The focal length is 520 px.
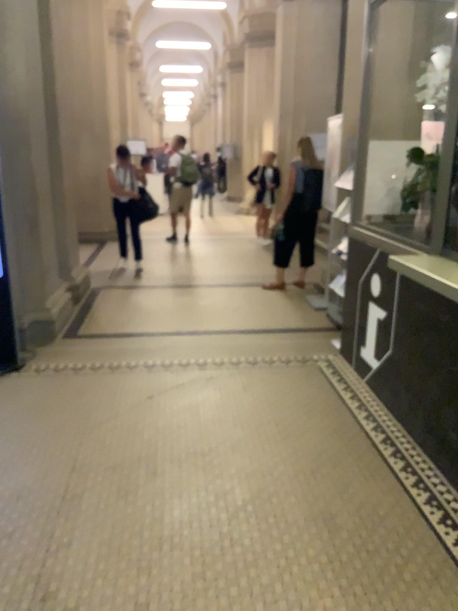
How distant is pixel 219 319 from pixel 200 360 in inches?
38.1

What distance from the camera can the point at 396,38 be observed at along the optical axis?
14.3ft

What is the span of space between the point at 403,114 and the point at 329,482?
128 inches

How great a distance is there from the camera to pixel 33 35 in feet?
12.8

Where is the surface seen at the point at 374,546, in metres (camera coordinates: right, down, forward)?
(0.57, 0.96, 2.01)

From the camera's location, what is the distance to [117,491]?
2316mm

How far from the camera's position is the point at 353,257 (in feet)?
12.3

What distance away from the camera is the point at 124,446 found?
8.80 feet

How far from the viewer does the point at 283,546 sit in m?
2.01

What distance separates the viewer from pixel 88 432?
2818 mm

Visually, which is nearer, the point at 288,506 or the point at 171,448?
the point at 288,506

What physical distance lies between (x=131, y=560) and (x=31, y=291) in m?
2.65

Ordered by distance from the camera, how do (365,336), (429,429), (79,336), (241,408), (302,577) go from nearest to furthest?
(302,577), (429,429), (241,408), (365,336), (79,336)

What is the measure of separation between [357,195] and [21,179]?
108 inches

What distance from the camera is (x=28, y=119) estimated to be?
3.97 meters

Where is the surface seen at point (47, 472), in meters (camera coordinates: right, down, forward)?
(-0.86, 0.82, 2.45)

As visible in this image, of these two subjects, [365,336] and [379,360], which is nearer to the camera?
[379,360]

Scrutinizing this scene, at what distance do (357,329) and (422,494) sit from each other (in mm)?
1556

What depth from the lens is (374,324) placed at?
332 cm

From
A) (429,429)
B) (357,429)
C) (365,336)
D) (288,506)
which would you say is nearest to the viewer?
(288,506)

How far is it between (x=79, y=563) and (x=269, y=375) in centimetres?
196

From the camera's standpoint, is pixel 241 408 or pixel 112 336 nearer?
pixel 241 408

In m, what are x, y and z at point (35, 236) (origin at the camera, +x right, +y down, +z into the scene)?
(-1.53, -0.50, 4.12)
